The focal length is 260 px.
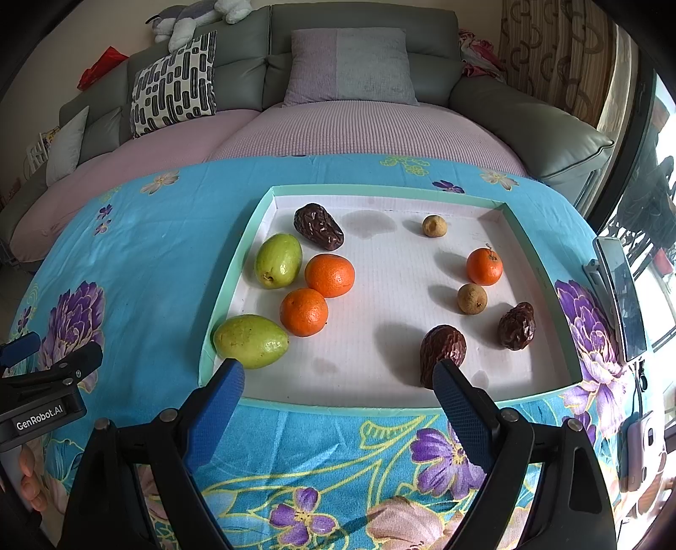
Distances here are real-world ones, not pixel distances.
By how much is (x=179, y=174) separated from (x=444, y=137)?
540 millimetres

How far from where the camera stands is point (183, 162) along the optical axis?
1.564 feet

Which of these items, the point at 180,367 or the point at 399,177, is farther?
the point at 399,177

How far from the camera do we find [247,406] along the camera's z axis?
0.540ft

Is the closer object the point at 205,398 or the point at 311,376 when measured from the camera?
the point at 205,398

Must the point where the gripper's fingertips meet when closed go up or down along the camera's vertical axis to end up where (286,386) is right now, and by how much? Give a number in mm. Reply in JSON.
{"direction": "down", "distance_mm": 32}

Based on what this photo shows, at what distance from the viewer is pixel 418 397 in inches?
6.58

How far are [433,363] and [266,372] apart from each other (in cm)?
11.8

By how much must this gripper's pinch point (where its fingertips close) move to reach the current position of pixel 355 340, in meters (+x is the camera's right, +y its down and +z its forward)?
(0.013, 0.001, 0.065)

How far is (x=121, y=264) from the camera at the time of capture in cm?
25.5

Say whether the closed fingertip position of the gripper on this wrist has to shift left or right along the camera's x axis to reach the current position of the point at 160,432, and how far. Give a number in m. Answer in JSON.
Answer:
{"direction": "left", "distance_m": 0.055}

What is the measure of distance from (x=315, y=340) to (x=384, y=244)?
123 mm

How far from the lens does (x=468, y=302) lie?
7.50 inches

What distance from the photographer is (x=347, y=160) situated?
374mm

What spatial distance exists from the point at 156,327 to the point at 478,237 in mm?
356

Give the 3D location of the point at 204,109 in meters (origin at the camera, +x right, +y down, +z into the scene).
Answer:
(-0.461, -0.632, 0.649)

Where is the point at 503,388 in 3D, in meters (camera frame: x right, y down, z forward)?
(0.133, 0.077, 0.164)

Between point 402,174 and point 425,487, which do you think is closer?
point 425,487

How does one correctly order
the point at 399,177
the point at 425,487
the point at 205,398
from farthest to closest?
1. the point at 399,177
2. the point at 425,487
3. the point at 205,398

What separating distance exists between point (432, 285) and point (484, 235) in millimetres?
118

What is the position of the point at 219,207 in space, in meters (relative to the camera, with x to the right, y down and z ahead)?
(-0.157, -0.112, 0.310)

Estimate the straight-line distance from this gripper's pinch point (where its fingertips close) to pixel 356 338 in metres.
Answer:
0.068

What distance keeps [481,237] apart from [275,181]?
0.283m

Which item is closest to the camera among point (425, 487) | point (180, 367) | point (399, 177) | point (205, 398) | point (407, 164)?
point (205, 398)

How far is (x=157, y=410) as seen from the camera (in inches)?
6.07

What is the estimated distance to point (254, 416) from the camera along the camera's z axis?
0.161 metres

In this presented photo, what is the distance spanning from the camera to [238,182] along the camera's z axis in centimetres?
34.5
